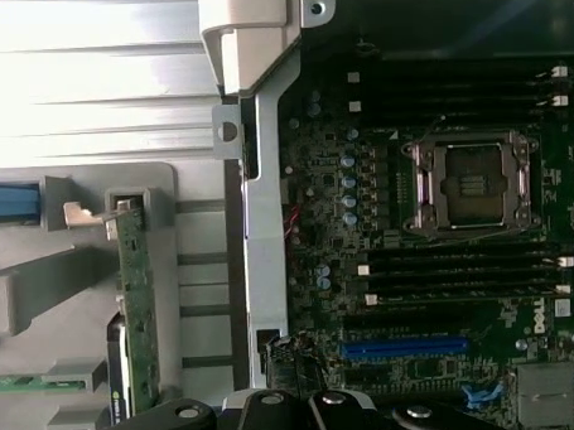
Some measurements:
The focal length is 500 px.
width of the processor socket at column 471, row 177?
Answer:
8cm.
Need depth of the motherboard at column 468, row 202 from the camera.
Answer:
36cm.
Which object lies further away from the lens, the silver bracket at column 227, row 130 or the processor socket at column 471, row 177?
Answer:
The processor socket.
